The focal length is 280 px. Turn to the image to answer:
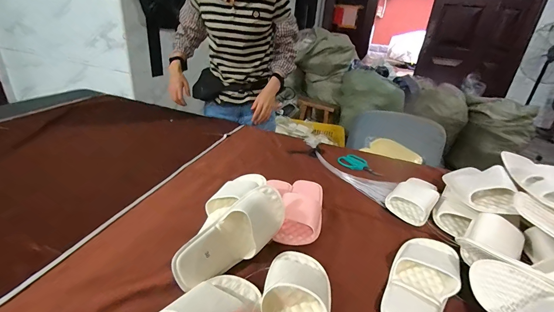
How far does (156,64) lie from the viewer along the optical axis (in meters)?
1.822

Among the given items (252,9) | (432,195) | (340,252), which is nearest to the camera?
(340,252)

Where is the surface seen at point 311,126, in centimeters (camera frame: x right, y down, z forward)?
(27.0, -23.0, 220.3)

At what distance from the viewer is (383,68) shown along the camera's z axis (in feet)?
8.043

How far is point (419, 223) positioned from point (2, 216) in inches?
39.57

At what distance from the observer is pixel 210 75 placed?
1239 millimetres

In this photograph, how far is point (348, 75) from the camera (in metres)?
2.521

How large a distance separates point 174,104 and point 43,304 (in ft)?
4.058

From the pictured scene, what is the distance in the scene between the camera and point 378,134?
150.5cm

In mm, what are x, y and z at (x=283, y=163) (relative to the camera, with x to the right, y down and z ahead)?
(19, 23, 876)

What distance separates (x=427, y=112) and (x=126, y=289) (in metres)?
2.580

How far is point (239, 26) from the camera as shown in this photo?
1.114 meters

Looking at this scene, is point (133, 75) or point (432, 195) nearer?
point (432, 195)

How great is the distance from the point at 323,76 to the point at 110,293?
2.523 meters

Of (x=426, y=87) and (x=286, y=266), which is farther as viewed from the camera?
(x=426, y=87)

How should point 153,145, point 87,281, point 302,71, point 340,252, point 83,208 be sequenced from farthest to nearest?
point 302,71
point 153,145
point 83,208
point 340,252
point 87,281

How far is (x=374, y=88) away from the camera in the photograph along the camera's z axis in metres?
2.441

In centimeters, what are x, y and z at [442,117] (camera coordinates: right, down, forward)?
(134.6, -31.4, 231.1)

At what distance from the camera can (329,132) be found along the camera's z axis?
7.530ft

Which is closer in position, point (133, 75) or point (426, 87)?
point (133, 75)

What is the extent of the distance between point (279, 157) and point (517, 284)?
0.613m

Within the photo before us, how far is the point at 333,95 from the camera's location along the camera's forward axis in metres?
2.839

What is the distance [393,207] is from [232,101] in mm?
800
